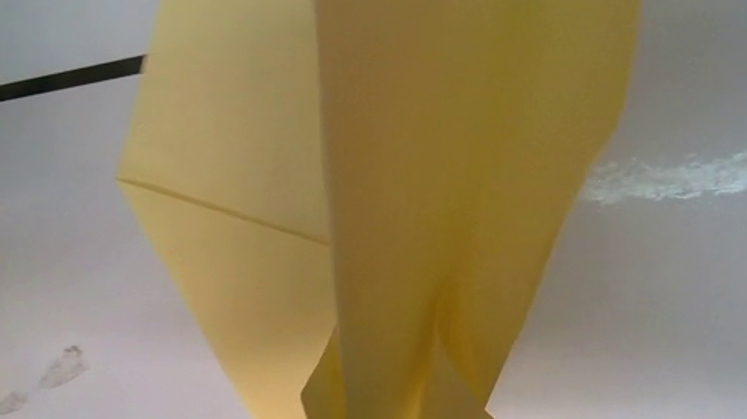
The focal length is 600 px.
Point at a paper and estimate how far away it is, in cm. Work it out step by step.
Location: (382, 93)
Edges: (125, 150), (548, 252)
Size in pixels = √((548 - 125)² + (252 - 150)²) = 435 px
Actual size ≈ 9.7 cm
Depth = focal length · actual size / size in pixels = 600 · 9.7 / 435 = 13.4 cm
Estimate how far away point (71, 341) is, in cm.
15.1
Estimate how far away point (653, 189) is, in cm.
11.5
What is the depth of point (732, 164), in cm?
11.1
